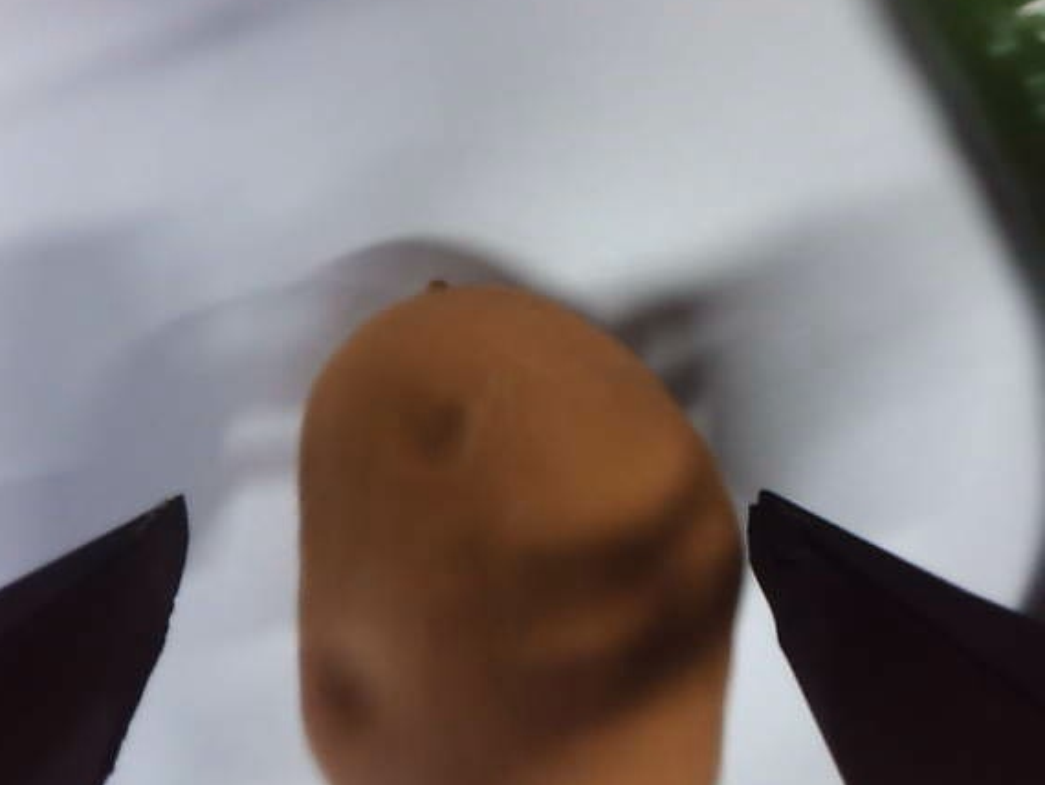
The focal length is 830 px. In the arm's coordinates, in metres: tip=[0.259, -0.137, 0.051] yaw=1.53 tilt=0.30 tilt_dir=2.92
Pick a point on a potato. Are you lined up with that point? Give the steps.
Potato: at (514, 556)
Spot straight below the gripper: (471, 523)
Error right in the image ~ 0.004 m
Error up in the image ~ 0.004 m
Image right, in the arm's axes = (cos(yaw), sin(yaw)) = (cos(1.53), sin(1.53)) = (0.041, 0.999)
Image up, in the arm's axes = (-sin(yaw), cos(yaw)) = (-0.999, 0.041)
Move = error right * image right + error up * image up = 0.004 * (0.041, 0.999) + 0.004 * (-0.999, 0.041) = (-0.004, 0.004) m
Target = tip + move = (0.259, -0.137) + (-0.004, 0.004) = (0.255, -0.133) m
Distance to move = sqrt((-0.004)**2 + 0.004**2) = 0.006 m
Lined up (within 0.02 m)? 0.006 < 0.02, so yes
